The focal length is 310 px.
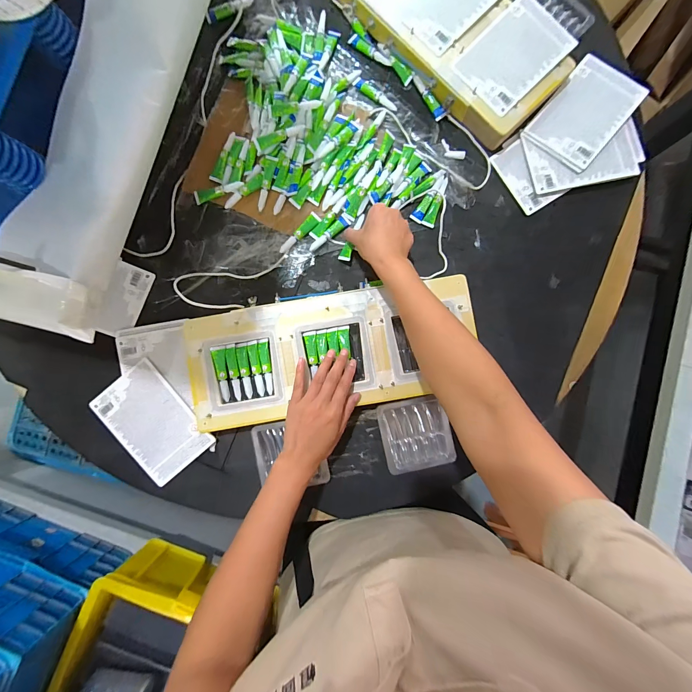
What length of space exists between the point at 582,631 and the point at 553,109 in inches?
26.08

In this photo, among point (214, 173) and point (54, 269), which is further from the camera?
point (214, 173)

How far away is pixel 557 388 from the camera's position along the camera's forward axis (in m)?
0.494

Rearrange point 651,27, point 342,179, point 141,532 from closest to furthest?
point 342,179
point 141,532
point 651,27

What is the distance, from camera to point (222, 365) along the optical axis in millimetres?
454

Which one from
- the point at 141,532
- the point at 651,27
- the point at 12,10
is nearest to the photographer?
the point at 12,10

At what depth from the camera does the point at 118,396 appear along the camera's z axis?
47.5cm

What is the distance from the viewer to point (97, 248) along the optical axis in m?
0.350

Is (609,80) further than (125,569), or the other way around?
(125,569)

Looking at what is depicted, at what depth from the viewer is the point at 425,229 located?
1.639 feet

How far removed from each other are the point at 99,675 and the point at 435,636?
67.4 centimetres

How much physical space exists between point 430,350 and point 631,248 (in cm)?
43.8

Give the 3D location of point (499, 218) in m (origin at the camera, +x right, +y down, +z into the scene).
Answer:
(0.251, -0.207, 0.502)

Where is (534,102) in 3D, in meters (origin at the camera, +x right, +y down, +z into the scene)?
(0.286, -0.370, 0.468)

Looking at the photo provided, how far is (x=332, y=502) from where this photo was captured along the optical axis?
507mm

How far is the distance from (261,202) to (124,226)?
19.8 cm

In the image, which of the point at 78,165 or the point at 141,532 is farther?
the point at 141,532

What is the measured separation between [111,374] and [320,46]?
2.053ft

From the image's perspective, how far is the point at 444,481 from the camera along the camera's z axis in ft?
1.607

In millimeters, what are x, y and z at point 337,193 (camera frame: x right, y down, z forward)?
(-14, -242, 488)

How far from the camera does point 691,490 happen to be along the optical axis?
0.461m

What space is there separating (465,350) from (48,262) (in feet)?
1.475

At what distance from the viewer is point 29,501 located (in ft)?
2.255
